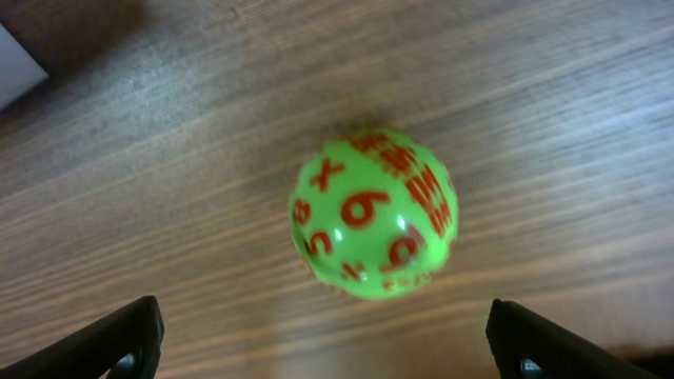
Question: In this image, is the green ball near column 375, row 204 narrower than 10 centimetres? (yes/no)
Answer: yes

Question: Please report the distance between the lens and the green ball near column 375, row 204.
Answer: Close to 10.4 centimetres.

